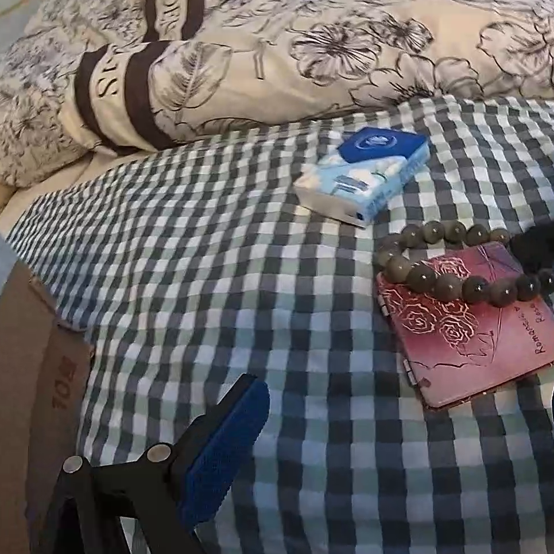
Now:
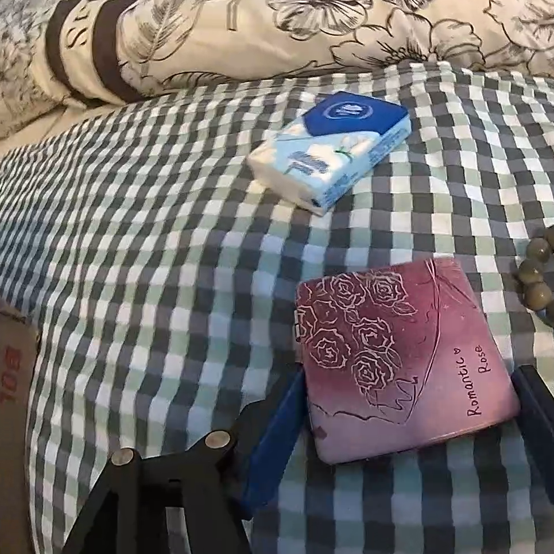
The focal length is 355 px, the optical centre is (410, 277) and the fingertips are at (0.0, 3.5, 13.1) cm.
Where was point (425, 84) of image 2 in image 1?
[435, 116]
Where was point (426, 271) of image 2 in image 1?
[480, 255]
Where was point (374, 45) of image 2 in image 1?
[386, 85]
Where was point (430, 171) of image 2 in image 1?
[451, 186]
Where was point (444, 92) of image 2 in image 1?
[452, 120]
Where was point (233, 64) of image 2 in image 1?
[264, 109]
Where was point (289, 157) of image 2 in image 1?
[334, 180]
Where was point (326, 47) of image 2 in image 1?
[345, 90]
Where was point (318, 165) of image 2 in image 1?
[359, 185]
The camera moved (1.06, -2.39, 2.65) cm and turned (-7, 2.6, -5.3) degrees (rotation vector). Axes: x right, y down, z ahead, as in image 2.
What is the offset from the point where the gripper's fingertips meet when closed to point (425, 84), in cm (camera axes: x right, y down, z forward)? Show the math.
Match in image 1: (435, 116)
Lens distortion: too large to triangulate
Depth by eye ~ 20.1 cm
Right of the camera ~ 0.9 cm
Down from the camera ~ -12.3 cm
From the fingertips = (right, down, depth) - fingertips = (0.9, -12.3, 20.1) - (0.0, 3.5, 13.1) = (0.9, -15.8, 7.0) cm
Between the fingers? no
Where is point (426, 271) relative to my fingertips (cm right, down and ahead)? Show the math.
Match in image 1: (480, 255)
Lens distortion: small
With the camera's turn undone = (480, 255) rotated by (7, -2.6, 5.3) degrees = (468, 217)
Parallax in y = 217 - 271 = -54 px
Pixels from centre = 217 - 277 = -60 px
Depth = (focal length * move down - pixels from centre * move ahead) / parallax = (355 * (-2.39) - (-60) * 2.65) / (-54) = (-848.45 - (-159)) / (-54) = -689.45 / (-54) = 12.8 cm
Right of the camera = (x - centre x) * depth / focal length = (426 - 410) * 12.8 / 355 = 0.6 cm
Down from the camera = (y - centre y) * depth / focal length = (271 - 277) * 12.8 / 355 = -0.2 cm
From the fingertips = (right, down, depth) - fingertips = (0.6, -0.2, 12.8) - (0.0, 3.5, 13.1) = (0.6, -3.7, -0.3) cm
Between the fingers? no
